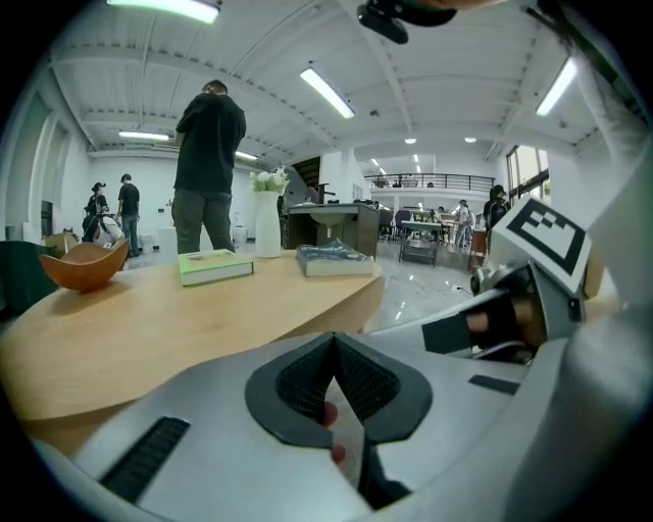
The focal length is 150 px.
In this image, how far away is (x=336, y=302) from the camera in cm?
24.0

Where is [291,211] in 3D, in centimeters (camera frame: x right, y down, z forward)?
(-37.4, -45.4, 141.4)

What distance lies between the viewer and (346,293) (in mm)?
277

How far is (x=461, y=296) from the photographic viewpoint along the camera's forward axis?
1.233 meters

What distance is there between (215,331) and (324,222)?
1.313 meters

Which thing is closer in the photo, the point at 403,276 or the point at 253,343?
the point at 253,343

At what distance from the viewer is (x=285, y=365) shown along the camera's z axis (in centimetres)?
6.6

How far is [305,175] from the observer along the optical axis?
4.785 meters

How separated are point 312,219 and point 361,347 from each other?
5.393 feet

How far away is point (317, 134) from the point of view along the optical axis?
9.398 feet

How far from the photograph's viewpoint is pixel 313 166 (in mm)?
4385

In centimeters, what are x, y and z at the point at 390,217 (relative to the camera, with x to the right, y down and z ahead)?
(146.3, -100.8, 355.6)

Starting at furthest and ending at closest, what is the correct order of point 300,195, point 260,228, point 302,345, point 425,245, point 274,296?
point 300,195 → point 425,245 → point 260,228 → point 274,296 → point 302,345

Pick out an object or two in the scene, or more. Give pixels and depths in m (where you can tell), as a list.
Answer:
- tabletop (152,327)
- person (210,168): 0.678 m

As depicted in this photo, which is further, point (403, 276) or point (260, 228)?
point (403, 276)

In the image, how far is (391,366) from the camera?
2.40 inches

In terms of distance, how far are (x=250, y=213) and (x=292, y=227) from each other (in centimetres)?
408.2

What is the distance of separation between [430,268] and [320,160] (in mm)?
3746
